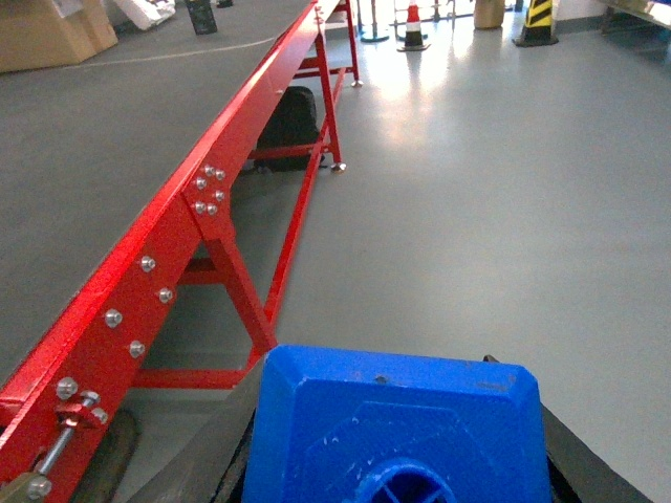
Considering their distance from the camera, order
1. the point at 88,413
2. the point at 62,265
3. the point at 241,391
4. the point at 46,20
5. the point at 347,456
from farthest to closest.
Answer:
the point at 46,20 > the point at 62,265 > the point at 88,413 > the point at 241,391 > the point at 347,456

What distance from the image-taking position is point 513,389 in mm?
65

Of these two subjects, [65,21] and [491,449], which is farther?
[65,21]

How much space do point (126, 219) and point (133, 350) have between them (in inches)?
7.60

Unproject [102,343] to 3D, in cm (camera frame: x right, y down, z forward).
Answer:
(-25.1, 8.5, 43.6)

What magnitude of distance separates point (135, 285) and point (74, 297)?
0.063 meters

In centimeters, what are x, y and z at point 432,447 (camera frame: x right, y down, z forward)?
(1.3, 2.7, 6.1)

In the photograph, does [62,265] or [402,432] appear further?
[62,265]

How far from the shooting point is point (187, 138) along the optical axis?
2.511 ft

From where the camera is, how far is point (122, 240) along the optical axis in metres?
0.533

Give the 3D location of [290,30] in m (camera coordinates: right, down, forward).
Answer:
(-0.181, -0.785, 1.430)

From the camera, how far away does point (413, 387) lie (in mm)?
63

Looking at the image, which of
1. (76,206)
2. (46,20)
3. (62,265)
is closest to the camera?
(62,265)

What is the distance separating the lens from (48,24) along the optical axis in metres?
1.334

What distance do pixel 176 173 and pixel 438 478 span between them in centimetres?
68.4

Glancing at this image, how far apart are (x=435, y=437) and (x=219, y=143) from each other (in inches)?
30.83

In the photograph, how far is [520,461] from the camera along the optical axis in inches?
2.40

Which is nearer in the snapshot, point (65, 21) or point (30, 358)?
point (30, 358)

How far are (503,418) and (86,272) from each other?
1.743 feet

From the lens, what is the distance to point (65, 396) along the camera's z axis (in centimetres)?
38.5

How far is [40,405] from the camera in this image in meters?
0.363

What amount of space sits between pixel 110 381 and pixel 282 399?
46.1 centimetres

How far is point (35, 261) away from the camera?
523 millimetres
